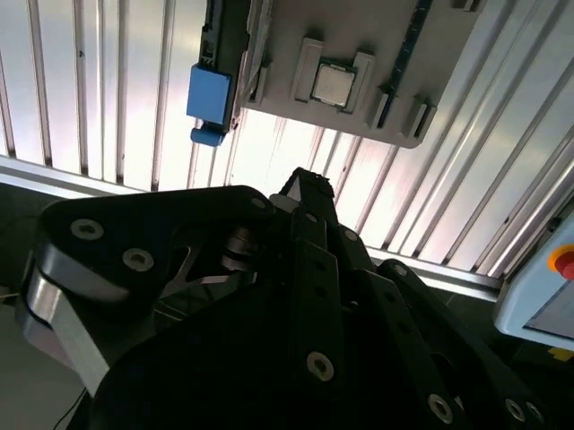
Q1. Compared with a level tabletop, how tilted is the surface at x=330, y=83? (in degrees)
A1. 11°

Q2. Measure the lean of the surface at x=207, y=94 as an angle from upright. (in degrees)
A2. 88°

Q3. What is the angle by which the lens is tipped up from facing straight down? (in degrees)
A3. 32°

